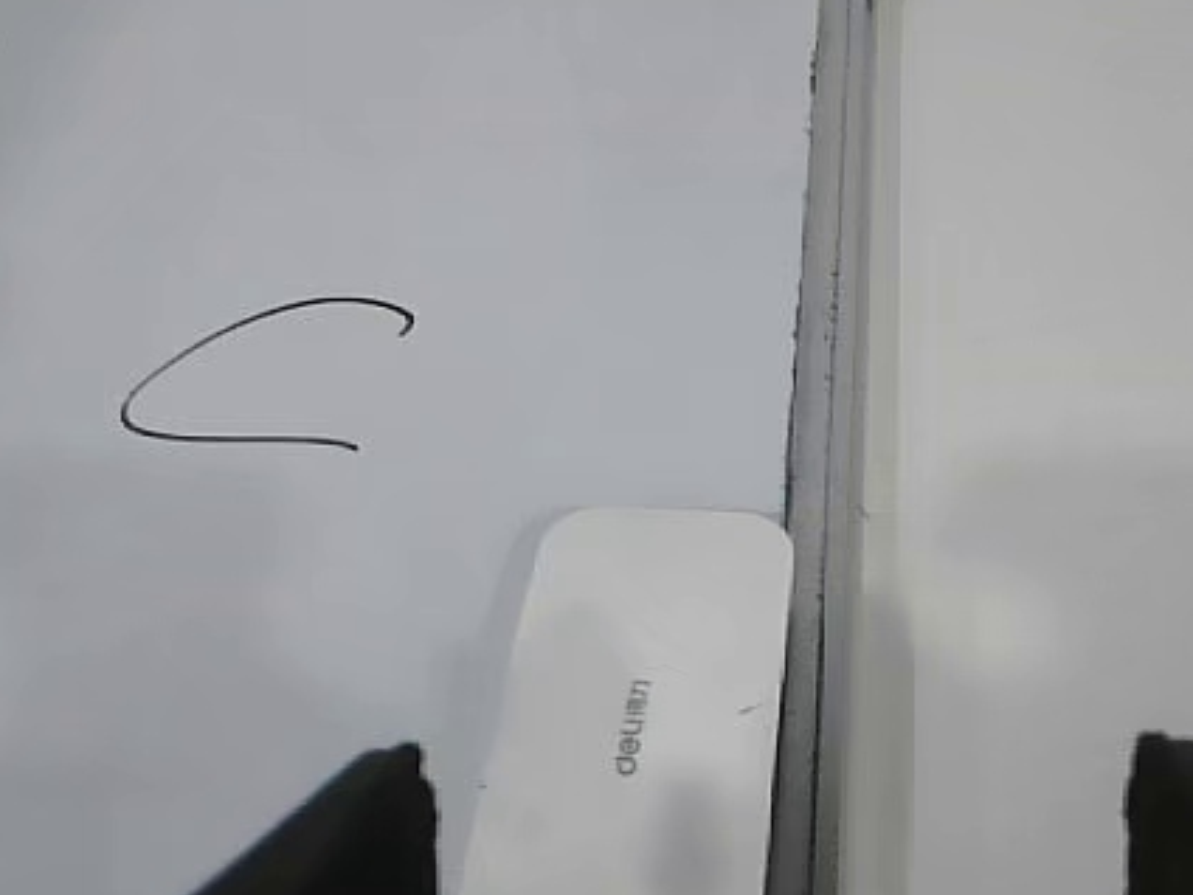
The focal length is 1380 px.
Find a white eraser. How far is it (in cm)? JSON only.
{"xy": [617, 789], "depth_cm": 28.3}
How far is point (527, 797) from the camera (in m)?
0.283
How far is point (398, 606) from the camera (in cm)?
34.7
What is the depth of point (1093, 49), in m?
0.478
